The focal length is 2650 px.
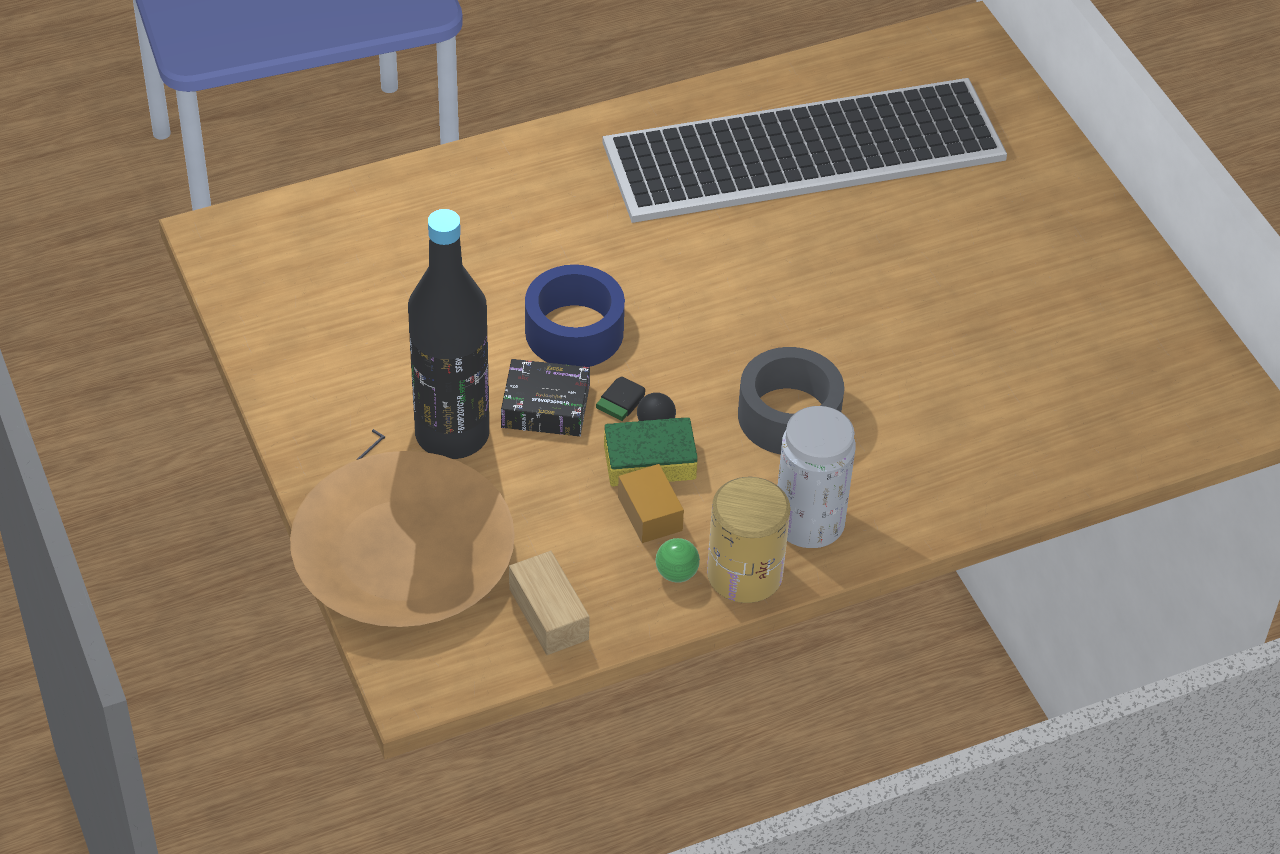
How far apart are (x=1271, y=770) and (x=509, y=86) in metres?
2.331

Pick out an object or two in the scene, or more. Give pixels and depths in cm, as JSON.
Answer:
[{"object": "can", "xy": [748, 539], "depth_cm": 248.3}, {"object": "jar", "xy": [817, 474], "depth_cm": 251.5}]

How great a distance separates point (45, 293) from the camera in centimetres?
404.8

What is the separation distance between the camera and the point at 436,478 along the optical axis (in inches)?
103.71

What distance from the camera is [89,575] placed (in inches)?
145.69

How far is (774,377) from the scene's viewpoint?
2727 millimetres

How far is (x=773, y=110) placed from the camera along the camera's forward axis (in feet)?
9.839

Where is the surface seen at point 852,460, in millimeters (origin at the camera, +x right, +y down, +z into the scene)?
(203, 32, 2532)

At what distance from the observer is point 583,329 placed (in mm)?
2725

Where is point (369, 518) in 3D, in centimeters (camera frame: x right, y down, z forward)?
(-26.7, 9.0, 261.2)

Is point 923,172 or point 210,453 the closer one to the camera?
point 923,172

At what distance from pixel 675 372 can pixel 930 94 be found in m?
0.510

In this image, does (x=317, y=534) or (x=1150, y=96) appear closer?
(x=317, y=534)

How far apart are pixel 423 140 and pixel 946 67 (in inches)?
55.38

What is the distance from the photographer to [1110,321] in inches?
111.01

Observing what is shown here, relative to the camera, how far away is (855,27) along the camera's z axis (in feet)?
14.770

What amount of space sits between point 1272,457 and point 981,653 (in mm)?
994
